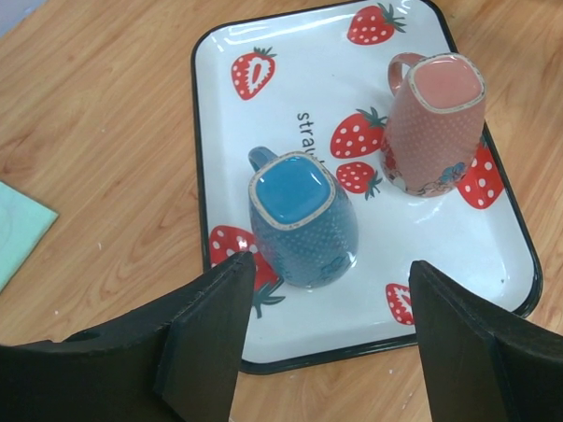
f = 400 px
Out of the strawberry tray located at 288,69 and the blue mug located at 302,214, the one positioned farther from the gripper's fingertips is the strawberry tray.
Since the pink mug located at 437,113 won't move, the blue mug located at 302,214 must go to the right in the image to meet it.
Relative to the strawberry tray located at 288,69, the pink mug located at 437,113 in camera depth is closer.
